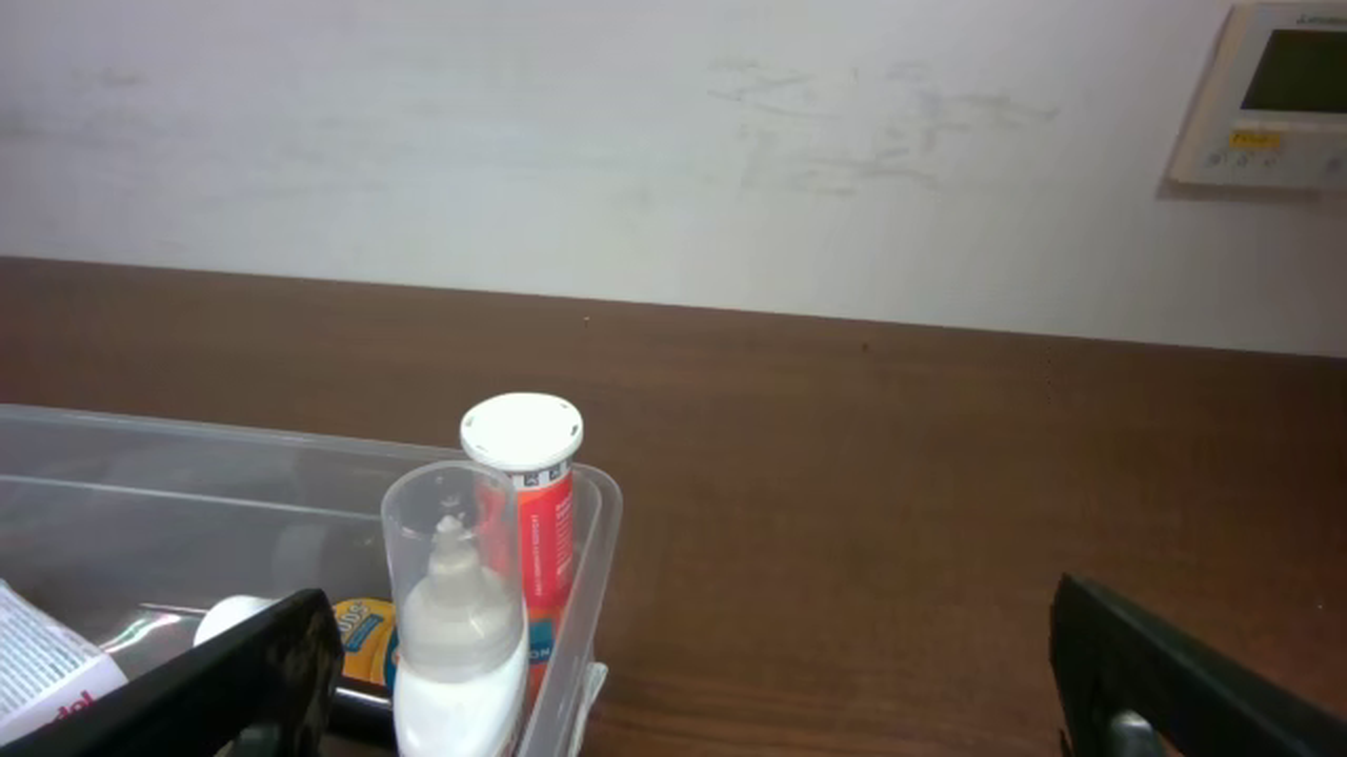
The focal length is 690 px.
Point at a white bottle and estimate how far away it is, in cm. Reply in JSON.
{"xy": [451, 558], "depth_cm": 15.2}
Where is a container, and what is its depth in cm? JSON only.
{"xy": [171, 516], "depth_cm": 27.5}
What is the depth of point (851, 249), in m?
0.592
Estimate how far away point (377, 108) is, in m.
0.578
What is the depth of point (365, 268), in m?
0.645
